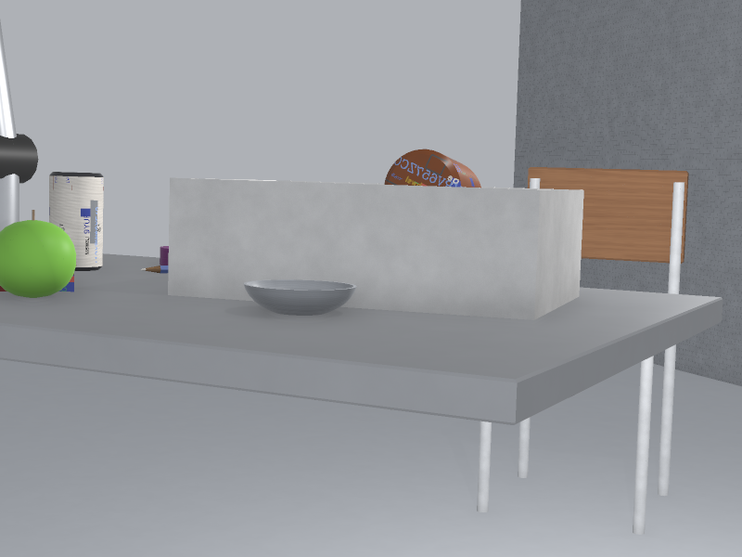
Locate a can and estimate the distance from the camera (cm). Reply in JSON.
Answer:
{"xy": [79, 213], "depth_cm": 145.5}

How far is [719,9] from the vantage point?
497.7cm

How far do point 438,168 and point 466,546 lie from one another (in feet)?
5.198

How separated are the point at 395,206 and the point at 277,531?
1700mm

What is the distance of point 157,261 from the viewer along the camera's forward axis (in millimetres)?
1667

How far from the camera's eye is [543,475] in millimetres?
3266

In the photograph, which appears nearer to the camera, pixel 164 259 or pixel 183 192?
pixel 183 192

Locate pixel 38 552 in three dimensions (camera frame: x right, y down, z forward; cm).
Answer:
(-70.0, 57.7, 247.8)

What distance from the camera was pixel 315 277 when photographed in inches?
45.44

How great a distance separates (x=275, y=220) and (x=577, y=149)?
16.385ft

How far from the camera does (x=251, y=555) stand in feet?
8.211

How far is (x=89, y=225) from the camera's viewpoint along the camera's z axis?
1463 millimetres

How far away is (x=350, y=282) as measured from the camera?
114.3cm

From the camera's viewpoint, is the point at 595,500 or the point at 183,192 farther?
the point at 595,500

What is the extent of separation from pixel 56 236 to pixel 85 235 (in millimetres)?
339

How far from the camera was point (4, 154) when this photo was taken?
152.7 centimetres

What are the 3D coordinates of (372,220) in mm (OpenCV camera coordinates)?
(1, -56, 1131)

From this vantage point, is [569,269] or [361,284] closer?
[361,284]
